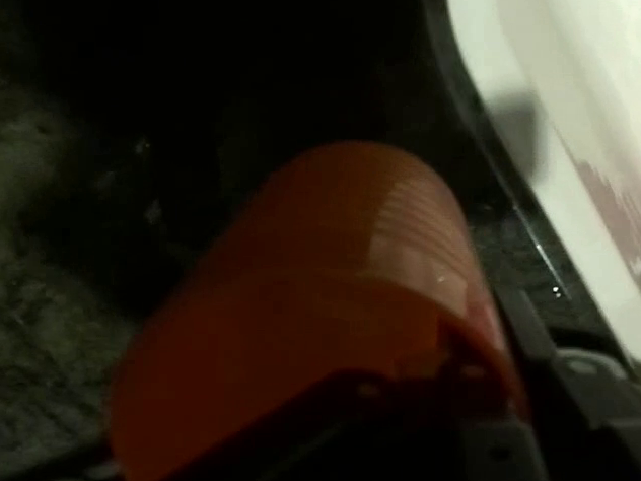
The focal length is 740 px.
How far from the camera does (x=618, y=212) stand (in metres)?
0.44

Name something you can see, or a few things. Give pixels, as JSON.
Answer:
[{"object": "orange cup", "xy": [296, 333]}]

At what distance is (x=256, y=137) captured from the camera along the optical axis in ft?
0.79

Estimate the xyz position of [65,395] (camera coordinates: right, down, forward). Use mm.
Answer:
(-104, 64, 307)

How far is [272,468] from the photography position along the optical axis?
3.95 inches

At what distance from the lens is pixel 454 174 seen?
0.24 meters

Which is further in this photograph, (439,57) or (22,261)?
(22,261)

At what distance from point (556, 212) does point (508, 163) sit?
3.6cm

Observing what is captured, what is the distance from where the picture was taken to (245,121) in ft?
0.78

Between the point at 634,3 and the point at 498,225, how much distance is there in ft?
0.75

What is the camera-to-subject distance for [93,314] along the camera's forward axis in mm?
285

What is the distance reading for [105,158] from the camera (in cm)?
25.3

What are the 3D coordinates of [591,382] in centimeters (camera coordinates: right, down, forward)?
(4.6, 2.4, 12.4)

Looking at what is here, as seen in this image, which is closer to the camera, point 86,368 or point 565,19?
point 86,368

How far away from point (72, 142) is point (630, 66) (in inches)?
12.14

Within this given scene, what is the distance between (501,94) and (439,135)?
28 mm

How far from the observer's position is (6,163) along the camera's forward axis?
0.26 metres

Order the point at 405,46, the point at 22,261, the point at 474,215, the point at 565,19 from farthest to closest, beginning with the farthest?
the point at 565,19
the point at 22,261
the point at 474,215
the point at 405,46
